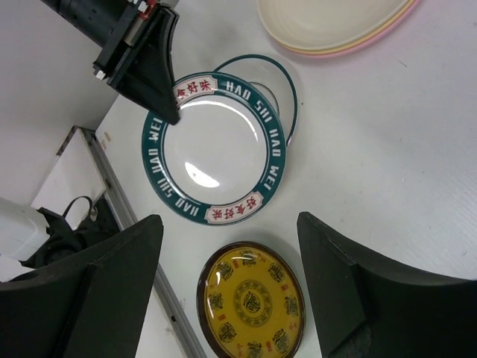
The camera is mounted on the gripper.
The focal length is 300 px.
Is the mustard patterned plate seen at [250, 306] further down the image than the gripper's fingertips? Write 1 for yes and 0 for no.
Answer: 1
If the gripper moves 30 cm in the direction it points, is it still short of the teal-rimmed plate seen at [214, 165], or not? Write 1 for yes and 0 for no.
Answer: 0
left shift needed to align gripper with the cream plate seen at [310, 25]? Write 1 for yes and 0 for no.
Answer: 0
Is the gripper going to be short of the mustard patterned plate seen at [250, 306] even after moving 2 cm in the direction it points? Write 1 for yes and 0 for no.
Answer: 1
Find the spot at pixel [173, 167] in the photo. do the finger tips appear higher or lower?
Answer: lower
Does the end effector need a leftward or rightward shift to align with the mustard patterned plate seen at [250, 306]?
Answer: right
